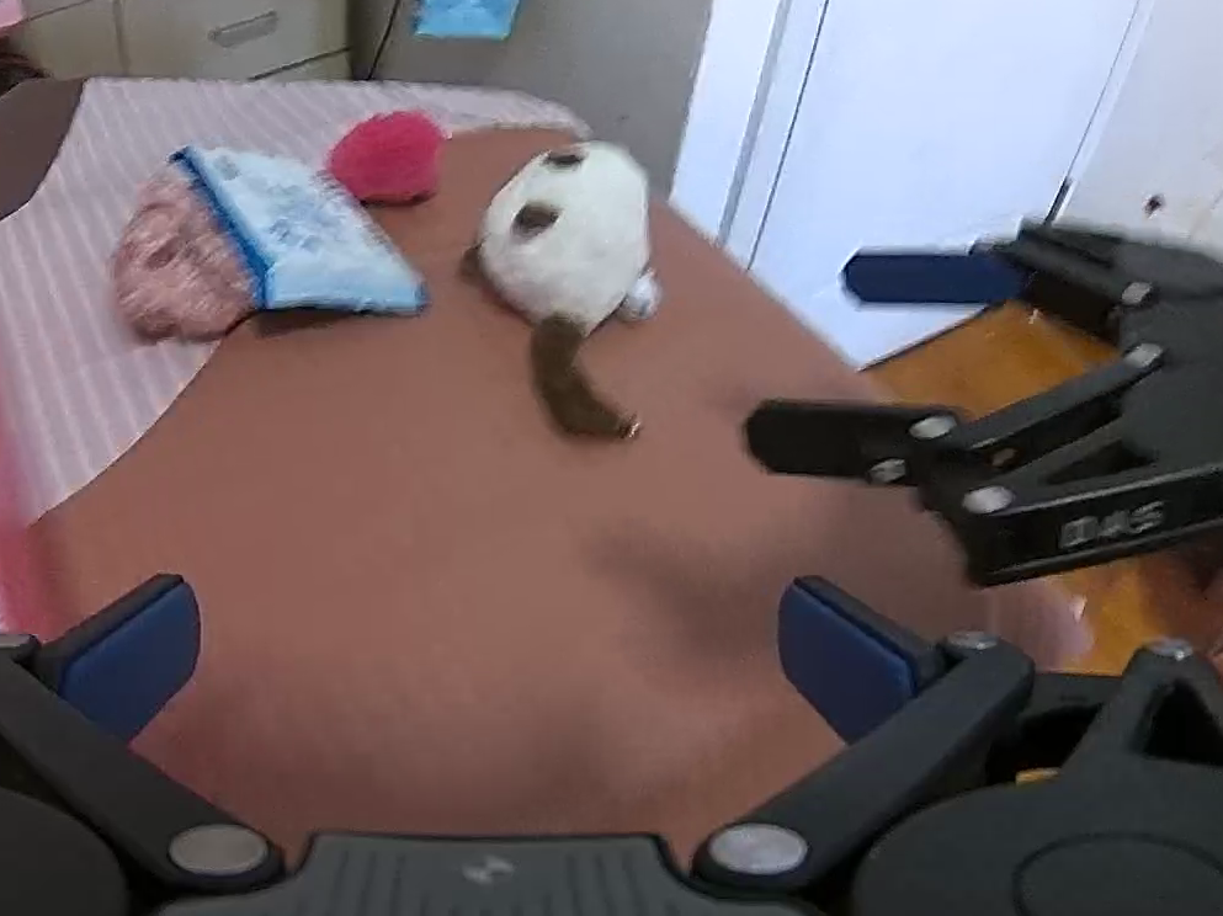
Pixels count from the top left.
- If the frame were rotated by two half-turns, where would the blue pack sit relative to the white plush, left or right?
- left
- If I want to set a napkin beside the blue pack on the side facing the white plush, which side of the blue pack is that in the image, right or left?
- right
